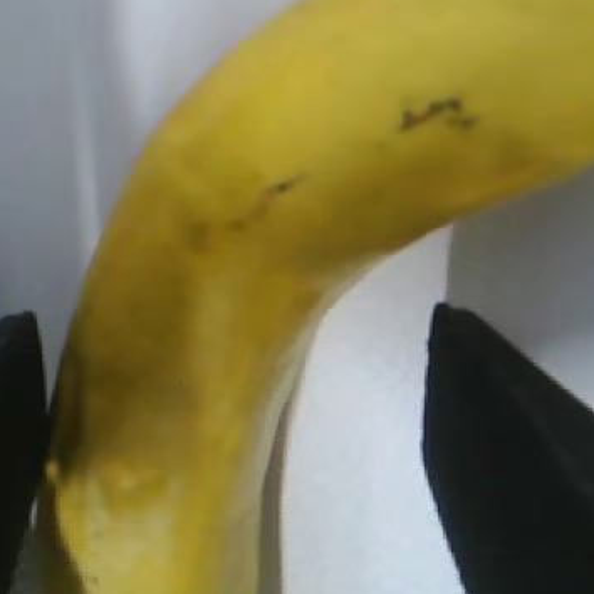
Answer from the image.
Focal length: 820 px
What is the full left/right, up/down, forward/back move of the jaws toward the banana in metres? right 0.03, up 0.05, back 0.01
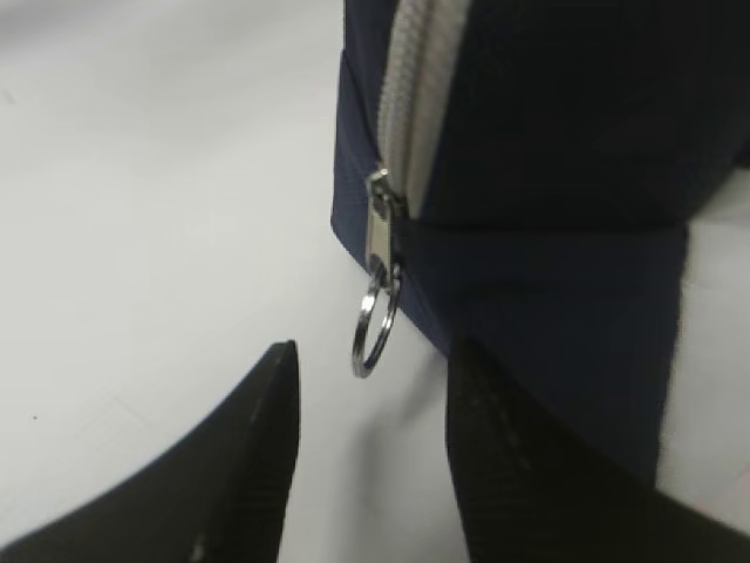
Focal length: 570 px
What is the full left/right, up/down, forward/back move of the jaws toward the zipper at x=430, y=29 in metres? right 0.01, up 0.07, back 0.02
